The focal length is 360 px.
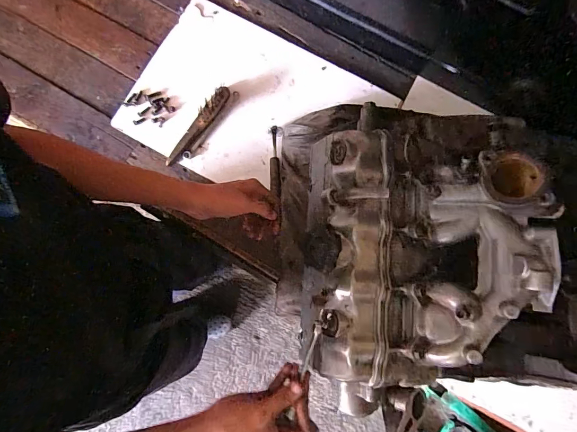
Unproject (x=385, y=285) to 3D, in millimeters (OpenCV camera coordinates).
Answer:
(115, 83, 438)

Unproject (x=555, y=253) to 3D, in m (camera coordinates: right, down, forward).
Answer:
(0.277, 0.039, 0.394)

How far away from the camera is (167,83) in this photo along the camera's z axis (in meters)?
0.770

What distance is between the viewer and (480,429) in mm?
1229

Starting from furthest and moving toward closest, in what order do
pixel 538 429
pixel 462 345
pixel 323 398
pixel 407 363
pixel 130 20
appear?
pixel 323 398 → pixel 130 20 → pixel 538 429 → pixel 407 363 → pixel 462 345

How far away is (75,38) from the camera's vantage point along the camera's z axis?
76.7 centimetres

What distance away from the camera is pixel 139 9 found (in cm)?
78.8

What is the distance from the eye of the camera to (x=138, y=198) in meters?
0.459

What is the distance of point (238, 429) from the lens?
1.311 ft

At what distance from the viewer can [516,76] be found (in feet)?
2.229

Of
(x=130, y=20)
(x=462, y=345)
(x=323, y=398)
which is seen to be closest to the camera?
(x=462, y=345)

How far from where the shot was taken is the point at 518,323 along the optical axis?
0.541 m

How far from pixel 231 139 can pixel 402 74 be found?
39.8 cm

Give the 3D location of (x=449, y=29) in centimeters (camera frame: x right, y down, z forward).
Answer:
(28.9, -33.8, 66.9)

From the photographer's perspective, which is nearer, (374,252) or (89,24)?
(374,252)

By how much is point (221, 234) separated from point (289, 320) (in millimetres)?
679

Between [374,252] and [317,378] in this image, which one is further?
[317,378]

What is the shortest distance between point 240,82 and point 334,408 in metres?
1.138

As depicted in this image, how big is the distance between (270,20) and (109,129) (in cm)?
43.2

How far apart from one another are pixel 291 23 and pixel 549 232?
0.671 meters

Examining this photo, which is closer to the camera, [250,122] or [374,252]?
[374,252]

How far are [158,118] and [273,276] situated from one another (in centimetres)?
41.3

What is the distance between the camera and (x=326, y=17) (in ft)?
2.529
